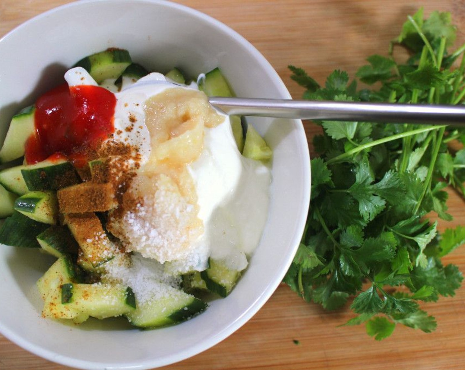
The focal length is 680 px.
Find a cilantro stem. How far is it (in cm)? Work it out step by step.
Location: (379, 142)
Opposite edges: (326, 161), (444, 126)
Size in the image = √((444 − 326)² + (161 − 126)²) = 123 px
Physical size ≈ 6.2 cm
Distance from the camera = focal length × physical size / size in the image = 680 × 6.2 / 123 = 34.3 cm
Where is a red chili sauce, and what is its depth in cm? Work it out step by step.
Location: (70, 123)
Opposite edges: (25, 157), (112, 93)
Size in the image = √((112 − 25)² + (157 − 93)²) = 108 px
Physical size ≈ 5.0 cm
Distance from the camera = focal length × physical size / size in the image = 680 × 5.0 / 108 = 31.5 cm
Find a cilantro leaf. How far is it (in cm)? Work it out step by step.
Location: (380, 327)
Opposite edges: (365, 326), (395, 327)
Size in the image = √((395 − 365)² + (327 − 326)²) = 30 px
Physical size ≈ 1.5 cm
Distance from the camera = focal length × physical size / size in the image = 680 × 1.5 / 30 = 34.0 cm
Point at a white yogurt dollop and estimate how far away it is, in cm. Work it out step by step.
Location: (208, 175)
Opposite edges: (79, 67), (256, 244)
Size in the image = √((256 − 79)² + (244 − 67)²) = 250 px
Physical size ≈ 11.7 cm
Distance from the camera = focal length × physical size / size in the image = 680 × 11.7 / 250 = 31.8 cm
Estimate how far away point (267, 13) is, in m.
0.379
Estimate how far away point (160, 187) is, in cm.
30.0
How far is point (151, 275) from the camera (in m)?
0.316
